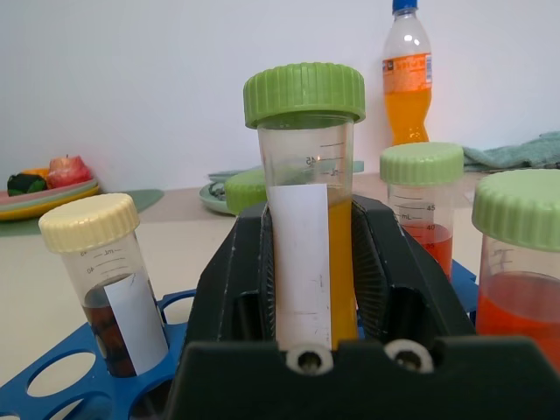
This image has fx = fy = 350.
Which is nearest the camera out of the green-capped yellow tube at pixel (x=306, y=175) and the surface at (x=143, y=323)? green-capped yellow tube at pixel (x=306, y=175)
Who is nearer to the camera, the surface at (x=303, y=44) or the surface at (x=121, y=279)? surface at (x=121, y=279)
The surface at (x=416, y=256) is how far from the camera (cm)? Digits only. 7.6
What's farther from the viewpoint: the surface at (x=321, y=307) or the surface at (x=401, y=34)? surface at (x=401, y=34)
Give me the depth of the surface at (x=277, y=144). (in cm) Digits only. 8.8
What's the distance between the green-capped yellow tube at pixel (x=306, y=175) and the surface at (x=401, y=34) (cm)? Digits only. 45.9
